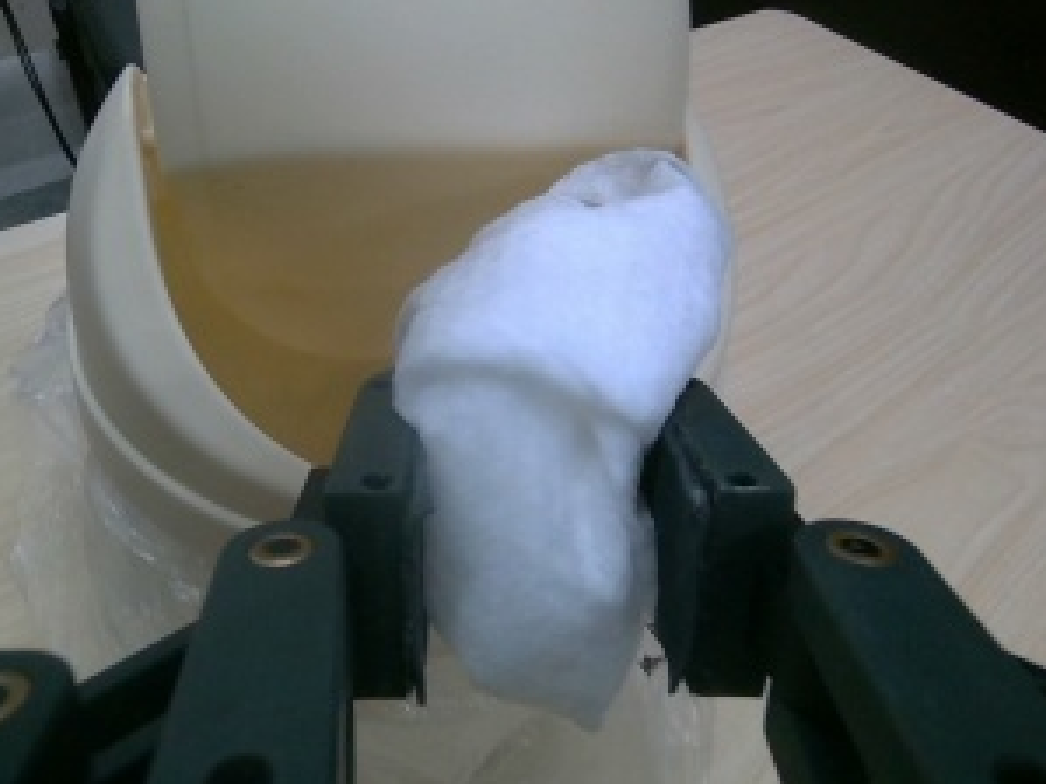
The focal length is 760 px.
Depth to the tissue, please.
A: 85 millimetres
B: 41 millimetres
C: 174 millimetres

A

Let me know the depth of the lid.
A: 77 millimetres
B: 113 millimetres

B

Tell me how long the tissue is, end to end.
A: 35 millimetres
B: 18 millimetres
C: 68 millimetres

C

In the real world, how wide is the tissue?
A: 14 millimetres
B: 31 millimetres
C: 20 millimetres
D: 9 millimetres

B

